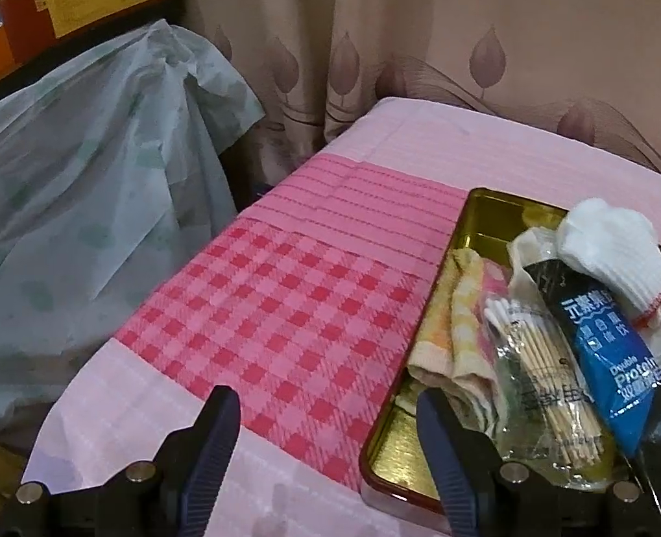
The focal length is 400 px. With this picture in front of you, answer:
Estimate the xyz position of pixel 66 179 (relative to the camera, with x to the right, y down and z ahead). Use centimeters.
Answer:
(-44.0, -15.3, 54.8)

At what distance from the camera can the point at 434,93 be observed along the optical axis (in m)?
0.533

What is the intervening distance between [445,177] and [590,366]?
26.9cm

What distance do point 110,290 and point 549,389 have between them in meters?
0.690

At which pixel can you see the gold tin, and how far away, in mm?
(399,456), 196 mm

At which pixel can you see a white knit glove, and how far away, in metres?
[612, 247], 0.180 metres

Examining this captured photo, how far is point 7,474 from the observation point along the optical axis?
39.9cm

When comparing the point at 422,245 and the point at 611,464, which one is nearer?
the point at 611,464

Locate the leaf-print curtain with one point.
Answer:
(528,34)

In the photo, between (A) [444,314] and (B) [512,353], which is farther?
(A) [444,314]

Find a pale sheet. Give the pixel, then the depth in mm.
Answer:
(8,241), 488 mm

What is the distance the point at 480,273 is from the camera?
0.781 feet

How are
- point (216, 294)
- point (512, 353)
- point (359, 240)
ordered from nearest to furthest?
point (512, 353) < point (216, 294) < point (359, 240)

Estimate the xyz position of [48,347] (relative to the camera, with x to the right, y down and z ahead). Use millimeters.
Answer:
(-490, 133, 555)

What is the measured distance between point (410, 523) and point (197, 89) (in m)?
0.773

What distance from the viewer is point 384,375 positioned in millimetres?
237

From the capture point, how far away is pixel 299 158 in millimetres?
658

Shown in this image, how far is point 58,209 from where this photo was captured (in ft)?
1.815

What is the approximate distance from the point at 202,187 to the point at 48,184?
32.0 cm

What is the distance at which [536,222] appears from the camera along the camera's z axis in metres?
0.281

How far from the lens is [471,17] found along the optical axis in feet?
1.395
